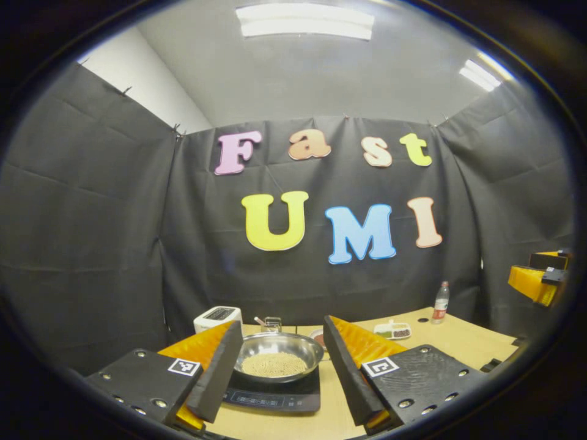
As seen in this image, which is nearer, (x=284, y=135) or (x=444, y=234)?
(x=444, y=234)

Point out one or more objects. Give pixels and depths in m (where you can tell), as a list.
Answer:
- small wire rack (271, 323)
- pot (278, 355)
- bottle (441, 302)
- divided dish (394, 330): 0.634 m
- induction cooktop (274, 397)
- white toaster (217, 316)

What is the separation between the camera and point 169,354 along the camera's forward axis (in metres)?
0.073

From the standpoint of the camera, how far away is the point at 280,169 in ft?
3.522

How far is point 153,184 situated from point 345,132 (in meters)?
1.269

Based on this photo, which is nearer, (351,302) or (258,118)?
(351,302)

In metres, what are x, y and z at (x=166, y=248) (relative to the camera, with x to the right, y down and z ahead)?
(-0.752, 0.188, 0.969)

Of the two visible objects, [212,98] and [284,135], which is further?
[212,98]

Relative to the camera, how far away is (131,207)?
2.561 feet

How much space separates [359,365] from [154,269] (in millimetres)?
1149

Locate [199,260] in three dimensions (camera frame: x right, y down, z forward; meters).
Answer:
(-0.514, 0.249, 0.966)

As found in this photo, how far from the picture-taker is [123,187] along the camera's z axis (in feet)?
2.380

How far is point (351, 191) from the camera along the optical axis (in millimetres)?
1031

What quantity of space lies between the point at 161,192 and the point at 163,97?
52.78 inches

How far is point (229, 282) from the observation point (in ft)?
3.080

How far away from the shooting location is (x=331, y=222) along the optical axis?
1.000 metres

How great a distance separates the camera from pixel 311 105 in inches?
80.38

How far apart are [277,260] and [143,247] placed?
74.0 centimetres
